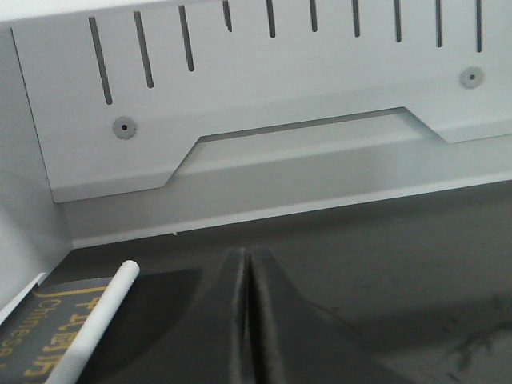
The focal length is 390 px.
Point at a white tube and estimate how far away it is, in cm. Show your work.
Position in the image: (92, 323)
Endpoints: (85, 319), (104, 332)
Apparent span = sqrt((104 - 85)^2 + (332 - 319)^2) = 23 px
Physical span: about 3.2 cm
Distance = focal length * physical span / apparent span = 390 * 3.2 / 23 = 54.3 cm
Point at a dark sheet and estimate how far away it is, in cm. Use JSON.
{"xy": [41, 339], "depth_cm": 60.6}
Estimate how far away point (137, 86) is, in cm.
91.0
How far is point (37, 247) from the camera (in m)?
0.83
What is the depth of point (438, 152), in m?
1.02
